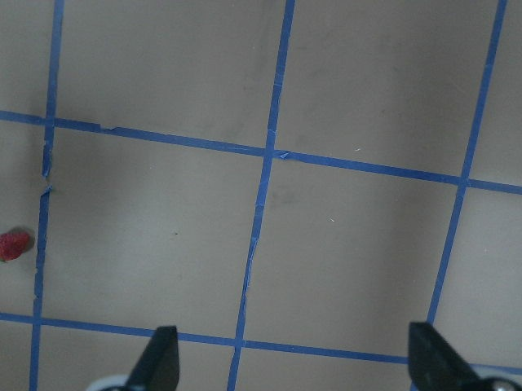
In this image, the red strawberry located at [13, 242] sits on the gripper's left.
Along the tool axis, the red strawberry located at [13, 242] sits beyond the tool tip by 25.0 cm.
